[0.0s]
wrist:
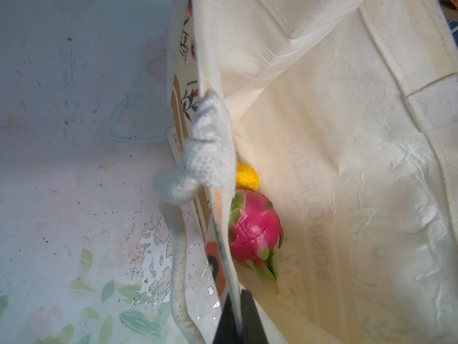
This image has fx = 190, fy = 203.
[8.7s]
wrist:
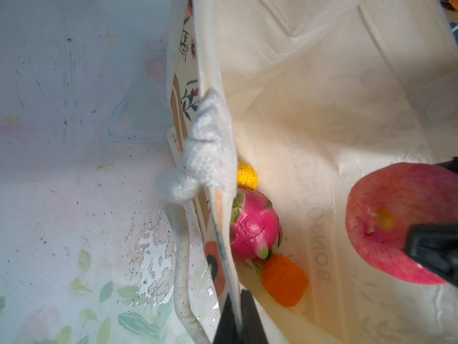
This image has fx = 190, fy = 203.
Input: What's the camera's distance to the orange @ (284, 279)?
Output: 237 mm.
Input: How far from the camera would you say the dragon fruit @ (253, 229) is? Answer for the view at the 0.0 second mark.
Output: 228 mm.
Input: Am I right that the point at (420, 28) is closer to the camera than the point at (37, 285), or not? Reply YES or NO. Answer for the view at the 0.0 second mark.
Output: YES.
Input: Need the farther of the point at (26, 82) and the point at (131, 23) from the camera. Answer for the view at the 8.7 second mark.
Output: The point at (131, 23).
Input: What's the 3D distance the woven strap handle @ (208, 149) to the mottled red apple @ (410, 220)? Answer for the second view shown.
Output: 101 mm.
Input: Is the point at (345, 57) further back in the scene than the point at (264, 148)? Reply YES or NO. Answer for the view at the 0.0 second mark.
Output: NO.
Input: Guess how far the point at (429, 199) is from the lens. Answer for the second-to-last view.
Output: 159 mm.
